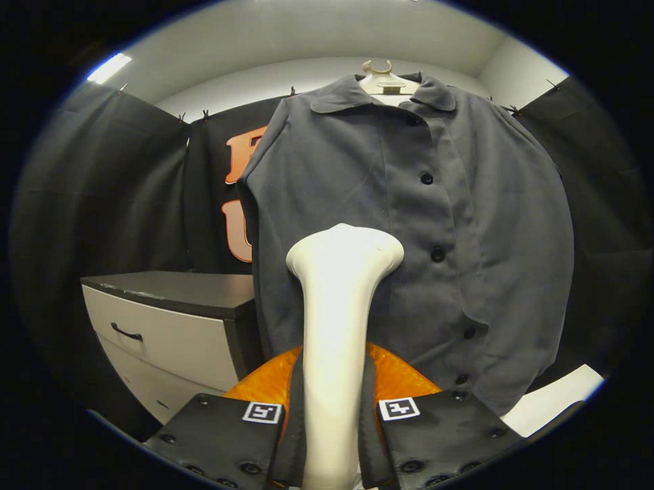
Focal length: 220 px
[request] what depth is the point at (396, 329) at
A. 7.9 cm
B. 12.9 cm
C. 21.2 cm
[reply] C.
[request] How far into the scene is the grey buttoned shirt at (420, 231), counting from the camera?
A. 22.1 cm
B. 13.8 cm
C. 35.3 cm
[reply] A.
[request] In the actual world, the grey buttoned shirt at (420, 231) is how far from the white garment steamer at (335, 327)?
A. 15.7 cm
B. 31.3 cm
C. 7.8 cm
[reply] A.
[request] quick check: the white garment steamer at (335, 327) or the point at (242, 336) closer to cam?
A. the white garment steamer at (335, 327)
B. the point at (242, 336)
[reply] A.
